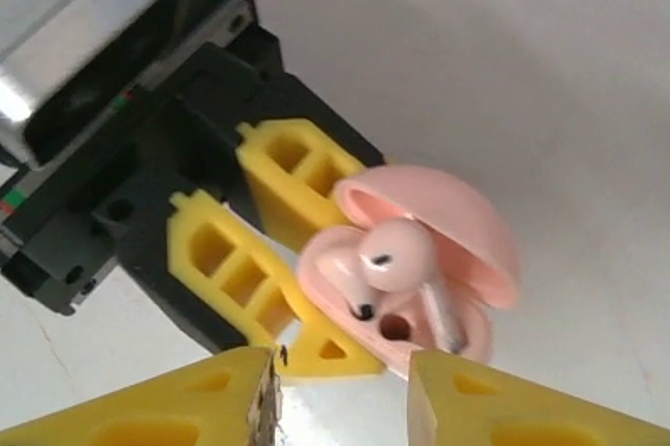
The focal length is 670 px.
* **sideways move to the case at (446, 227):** 2 cm to the right.
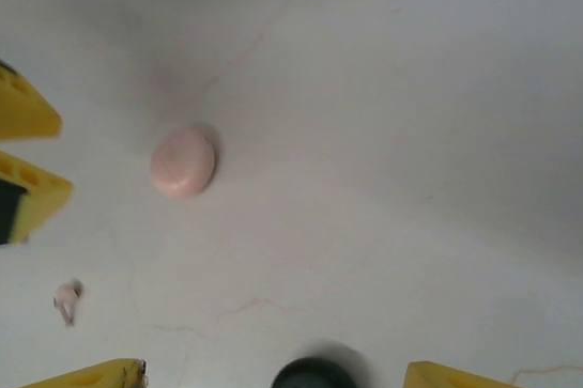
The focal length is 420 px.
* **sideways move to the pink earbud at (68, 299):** 16 cm to the left.
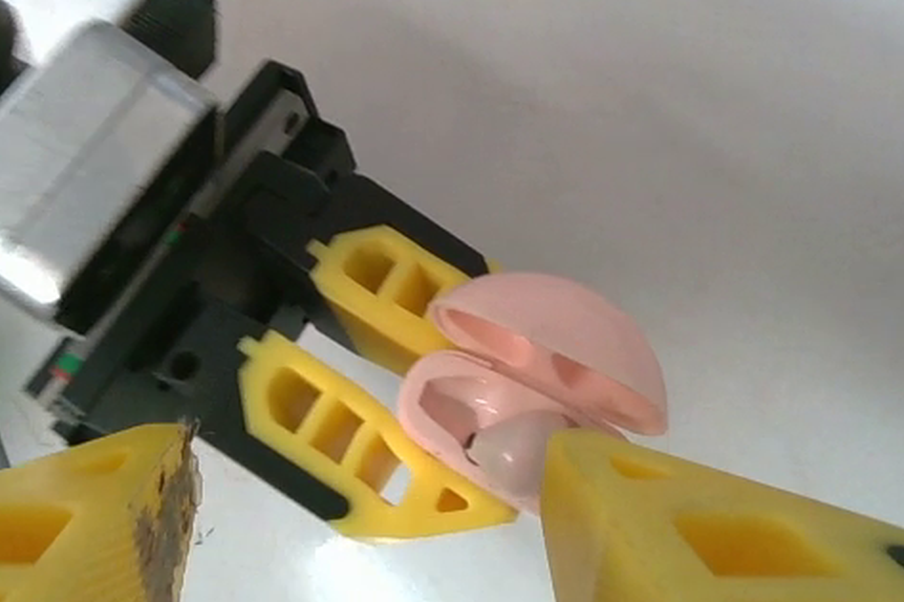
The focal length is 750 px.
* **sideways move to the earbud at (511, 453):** 3 cm to the right.
